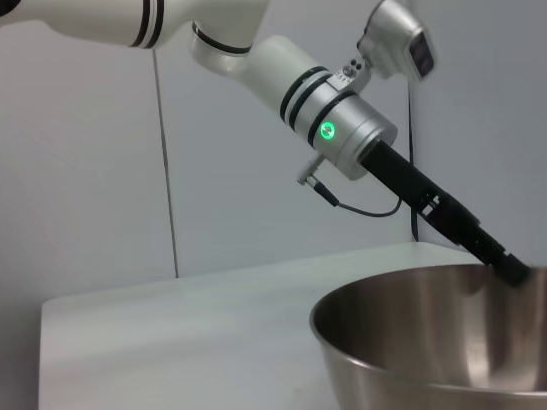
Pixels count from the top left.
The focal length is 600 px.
Less than 120 cm from the camera: is that where pixel [251, 82] is? Return a boolean.
True

Which is nearest the camera out of pixel [173, 128] and pixel [228, 19]?
Pixel [228, 19] sits closer.

What's the z-distance of pixel [308, 277] from the camera?
86.2 cm or so.

checking depth order, pixel [76, 73] or pixel [355, 221] nearer the camera?
pixel [76, 73]

Guess how far pixel [487, 217] is from the lens.
The depth is 87.1 cm.

how far between pixel [228, 19] and pixel [173, 128]
I get 37.9 cm.

